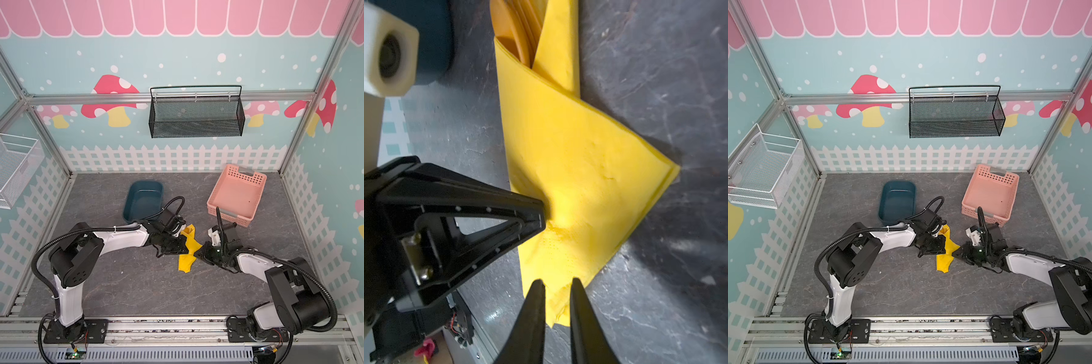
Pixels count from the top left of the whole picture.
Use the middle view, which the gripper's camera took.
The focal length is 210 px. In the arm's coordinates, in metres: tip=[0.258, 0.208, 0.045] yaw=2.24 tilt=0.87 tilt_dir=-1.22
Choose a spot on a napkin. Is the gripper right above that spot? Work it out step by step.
Napkin: at (580, 159)
Where the gripper would land: (596, 264)
Gap right in the image ≈ -0.009 m
Gap up in the image ≈ 0.054 m
Image right, in the arm's axes = (cos(yaw), sin(yaw)) = (cos(2.24), sin(2.24)) = (-0.620, 0.784)
Image up, in the arm's axes = (-sin(yaw), cos(yaw)) = (-0.784, -0.620)
Move = gap right * image right + gap up * image up = -0.009 * (-0.620, 0.784) + 0.054 * (-0.784, -0.620) = (-0.037, -0.041) m
New position = tip + move = (0.258, 0.208) + (-0.037, -0.041) = (0.221, 0.167) m
Distance to move = sqrt((-0.037)^2 + (-0.041)^2) = 0.055 m
Lined up (within 0.02 m)? 0.055 >= 0.02, so no
